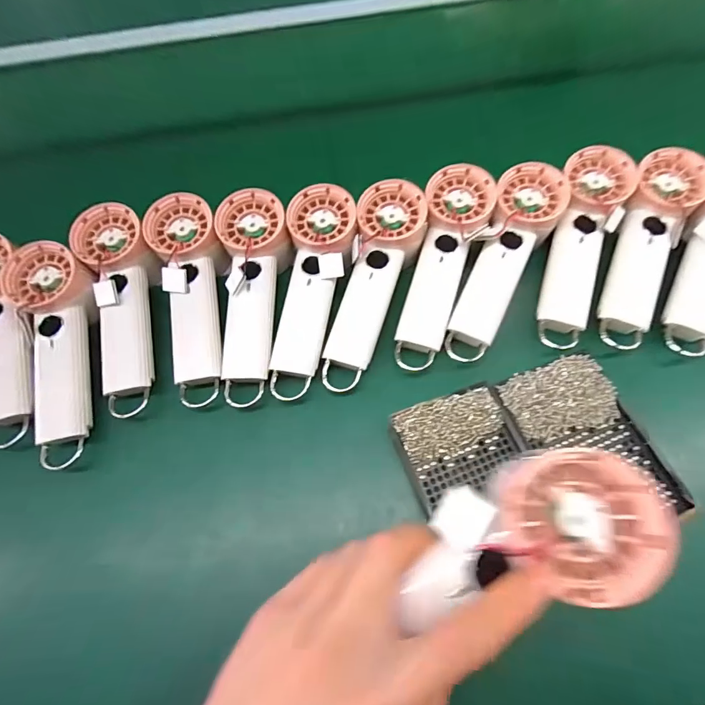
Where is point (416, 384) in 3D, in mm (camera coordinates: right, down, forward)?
(56, 28, 363)

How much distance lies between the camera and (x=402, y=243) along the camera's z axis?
1.218 ft

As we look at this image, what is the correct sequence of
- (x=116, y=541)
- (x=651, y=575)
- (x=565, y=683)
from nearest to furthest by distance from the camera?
(x=651, y=575), (x=565, y=683), (x=116, y=541)

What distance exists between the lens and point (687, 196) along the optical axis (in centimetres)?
37.4

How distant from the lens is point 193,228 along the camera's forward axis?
0.39 metres

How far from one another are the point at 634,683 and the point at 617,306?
0.28m

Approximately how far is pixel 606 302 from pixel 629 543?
25.3 cm

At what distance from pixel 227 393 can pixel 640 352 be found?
36.5 centimetres

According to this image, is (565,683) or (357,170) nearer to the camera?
(565,683)

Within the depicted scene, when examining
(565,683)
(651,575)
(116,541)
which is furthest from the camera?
(116,541)

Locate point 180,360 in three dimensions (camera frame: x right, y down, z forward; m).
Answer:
(-0.150, 0.007, 0.360)

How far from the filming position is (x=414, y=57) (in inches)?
27.93

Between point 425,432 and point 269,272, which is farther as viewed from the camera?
point 269,272

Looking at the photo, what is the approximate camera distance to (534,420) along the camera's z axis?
1.057ft

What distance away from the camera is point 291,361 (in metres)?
0.36

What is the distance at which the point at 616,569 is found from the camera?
0.18 meters

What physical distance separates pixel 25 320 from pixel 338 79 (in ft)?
2.00

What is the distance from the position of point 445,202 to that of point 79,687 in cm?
110.1

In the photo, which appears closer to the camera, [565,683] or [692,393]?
[565,683]

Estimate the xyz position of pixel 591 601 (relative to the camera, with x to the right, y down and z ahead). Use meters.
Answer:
(0.097, 0.102, 0.169)

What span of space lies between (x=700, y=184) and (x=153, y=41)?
2.406 ft

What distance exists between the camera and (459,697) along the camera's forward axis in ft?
0.94

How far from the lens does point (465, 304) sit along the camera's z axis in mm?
369
